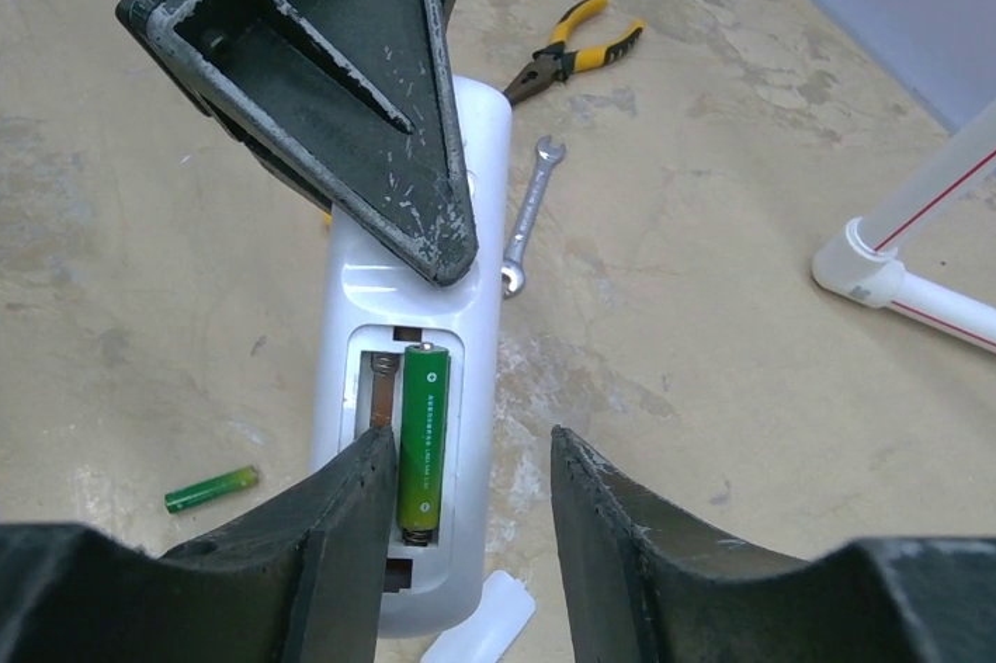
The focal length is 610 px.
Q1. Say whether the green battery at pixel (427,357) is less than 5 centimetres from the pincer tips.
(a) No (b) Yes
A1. (b)

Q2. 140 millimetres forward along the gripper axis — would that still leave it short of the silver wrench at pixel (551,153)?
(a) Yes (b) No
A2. (a)

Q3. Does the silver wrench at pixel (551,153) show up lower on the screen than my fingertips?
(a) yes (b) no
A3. (b)

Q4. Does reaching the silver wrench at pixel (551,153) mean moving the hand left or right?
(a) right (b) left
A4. (a)

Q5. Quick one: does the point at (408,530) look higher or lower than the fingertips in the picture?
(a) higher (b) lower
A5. (b)

